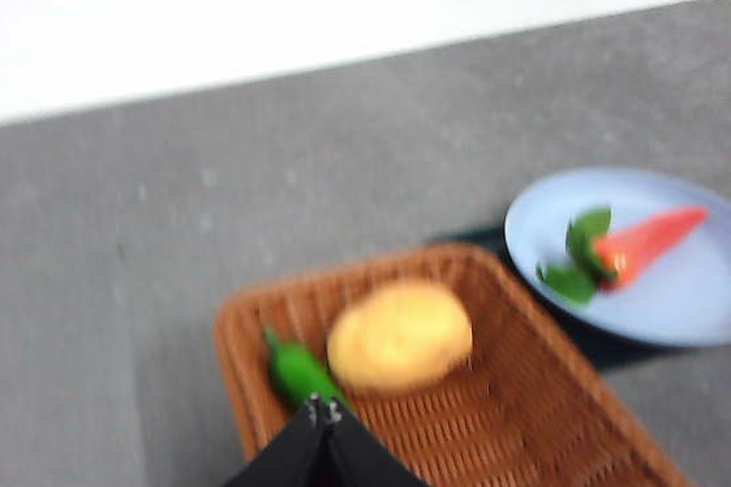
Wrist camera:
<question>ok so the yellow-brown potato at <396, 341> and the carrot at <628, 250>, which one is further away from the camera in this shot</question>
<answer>The carrot.</answer>
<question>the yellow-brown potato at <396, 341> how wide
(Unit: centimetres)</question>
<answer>Around 8.9 centimetres.</answer>
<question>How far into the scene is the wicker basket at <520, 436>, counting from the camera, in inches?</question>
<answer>Around 14.3 inches.</answer>
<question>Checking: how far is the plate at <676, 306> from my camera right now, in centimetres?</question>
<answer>Around 45.0 centimetres.</answer>
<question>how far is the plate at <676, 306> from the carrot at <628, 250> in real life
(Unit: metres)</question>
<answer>Around 0.056 metres.</answer>
